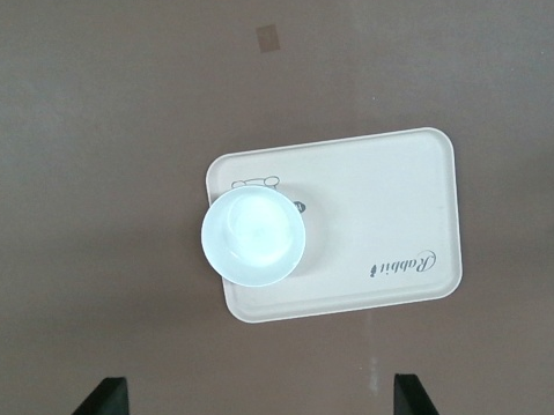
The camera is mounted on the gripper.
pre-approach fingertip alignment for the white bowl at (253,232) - left 1.5 inches, up 0.2 inches
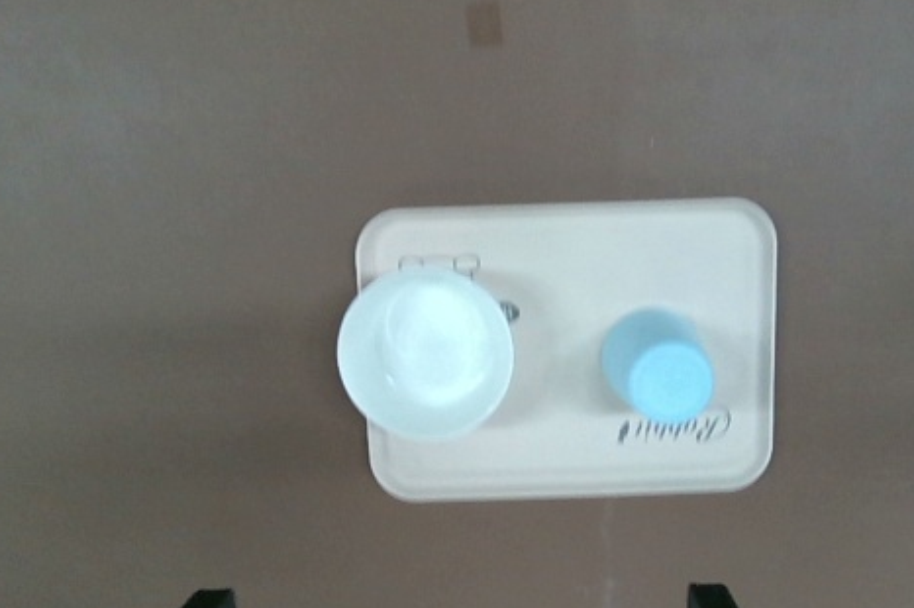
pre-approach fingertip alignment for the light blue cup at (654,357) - right 3.8 inches, up 0.2 inches
